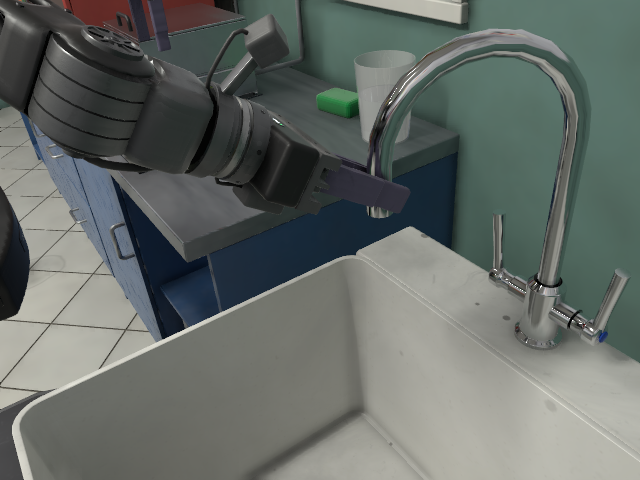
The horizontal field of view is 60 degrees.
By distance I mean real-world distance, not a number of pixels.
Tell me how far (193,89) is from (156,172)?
0.773 m

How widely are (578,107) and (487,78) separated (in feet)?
1.917

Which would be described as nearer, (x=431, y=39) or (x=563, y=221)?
(x=563, y=221)

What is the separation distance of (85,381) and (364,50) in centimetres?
97.7

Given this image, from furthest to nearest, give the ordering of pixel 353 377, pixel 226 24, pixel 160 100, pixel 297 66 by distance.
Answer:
pixel 297 66, pixel 226 24, pixel 353 377, pixel 160 100

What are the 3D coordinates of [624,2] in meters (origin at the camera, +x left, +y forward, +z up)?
(-0.431, 0.790, 0.336)

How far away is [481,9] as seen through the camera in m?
0.997

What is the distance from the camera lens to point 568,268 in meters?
1.048

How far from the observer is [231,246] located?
3.093ft

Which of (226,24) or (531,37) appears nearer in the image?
(531,37)

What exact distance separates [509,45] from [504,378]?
371 millimetres

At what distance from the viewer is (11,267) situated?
808 mm

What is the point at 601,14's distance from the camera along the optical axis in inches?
32.41

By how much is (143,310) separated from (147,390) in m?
1.116

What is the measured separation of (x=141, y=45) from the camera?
1.244m

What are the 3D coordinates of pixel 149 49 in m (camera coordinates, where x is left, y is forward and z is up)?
(0.384, 1.257, 0.429)

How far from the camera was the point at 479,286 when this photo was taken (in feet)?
2.439

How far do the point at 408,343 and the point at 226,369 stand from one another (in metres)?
0.256

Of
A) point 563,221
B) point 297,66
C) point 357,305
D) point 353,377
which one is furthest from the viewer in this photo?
point 297,66

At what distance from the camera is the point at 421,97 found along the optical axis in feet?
3.973

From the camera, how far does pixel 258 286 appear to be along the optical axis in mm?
1017

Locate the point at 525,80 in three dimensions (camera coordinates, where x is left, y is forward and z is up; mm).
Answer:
(-359, 975, 279)

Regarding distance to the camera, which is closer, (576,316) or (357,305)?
(576,316)
